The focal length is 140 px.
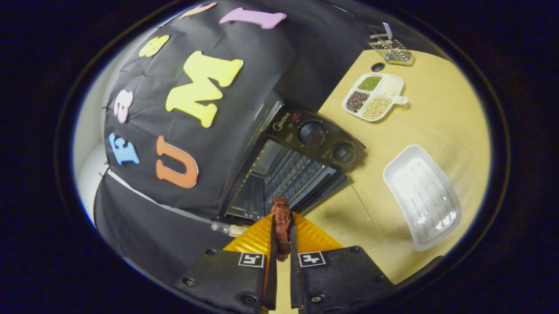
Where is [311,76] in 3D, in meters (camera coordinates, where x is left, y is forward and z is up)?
(-0.114, 0.468, 0.384)

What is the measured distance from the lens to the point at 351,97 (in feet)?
1.063

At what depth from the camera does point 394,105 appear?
20.5 centimetres

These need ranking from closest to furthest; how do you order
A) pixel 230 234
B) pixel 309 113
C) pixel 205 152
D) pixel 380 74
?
pixel 309 113 < pixel 380 74 < pixel 230 234 < pixel 205 152

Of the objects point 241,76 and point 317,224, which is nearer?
point 317,224

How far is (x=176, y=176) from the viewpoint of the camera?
1.991 ft

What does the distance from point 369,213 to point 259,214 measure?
0.903ft

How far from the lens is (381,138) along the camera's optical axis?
225 millimetres

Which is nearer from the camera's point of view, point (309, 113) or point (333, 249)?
point (333, 249)

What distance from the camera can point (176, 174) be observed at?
60.2cm

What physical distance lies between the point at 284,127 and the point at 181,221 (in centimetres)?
85.1

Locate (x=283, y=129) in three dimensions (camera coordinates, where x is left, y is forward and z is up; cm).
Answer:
(0.0, 17.5, 4.4)

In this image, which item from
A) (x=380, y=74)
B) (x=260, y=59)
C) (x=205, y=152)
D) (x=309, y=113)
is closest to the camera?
(x=309, y=113)

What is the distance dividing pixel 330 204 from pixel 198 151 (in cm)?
60.2

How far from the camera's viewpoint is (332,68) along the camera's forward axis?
1.475 ft

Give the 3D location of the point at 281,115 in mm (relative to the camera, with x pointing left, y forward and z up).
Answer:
(2, 164, 61)

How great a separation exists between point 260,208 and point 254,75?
21.25 inches

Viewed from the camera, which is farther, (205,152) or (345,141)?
(205,152)

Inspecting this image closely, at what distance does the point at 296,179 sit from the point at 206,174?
0.504 m

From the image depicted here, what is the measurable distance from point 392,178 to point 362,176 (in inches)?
2.60

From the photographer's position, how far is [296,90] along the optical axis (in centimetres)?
49.6

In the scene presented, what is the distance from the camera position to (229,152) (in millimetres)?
593

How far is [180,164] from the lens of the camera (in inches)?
23.03
